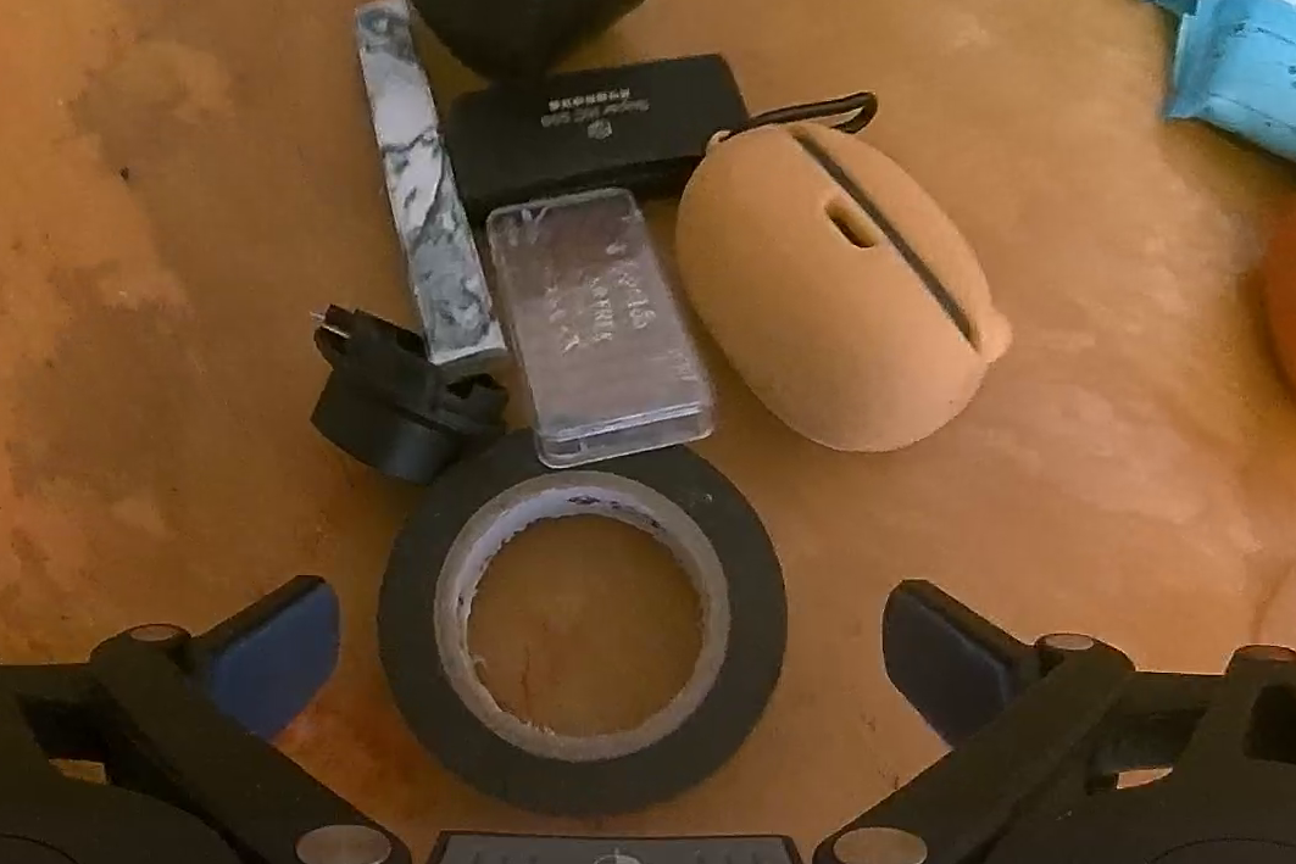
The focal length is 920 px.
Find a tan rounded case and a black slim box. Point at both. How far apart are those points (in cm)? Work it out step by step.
Tan rounded case: at (841, 297), depth: about 15.8 cm
Black slim box: at (598, 127), depth: about 20.6 cm
Difference across the image: about 6.2 cm
Depth difference = 20.6 - 15.8 = 4.8 cm
Total distance = sqrt(difference across the image^2 + depth difference^2) = sqrt(6.2^2 + 4.8^2) = 7.8 cm
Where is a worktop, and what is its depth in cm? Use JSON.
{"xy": [18, 133], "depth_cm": 23.2}
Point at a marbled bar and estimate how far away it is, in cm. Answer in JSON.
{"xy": [427, 188], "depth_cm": 20.1}
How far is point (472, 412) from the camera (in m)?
0.17
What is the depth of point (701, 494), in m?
0.17
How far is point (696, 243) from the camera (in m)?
0.18
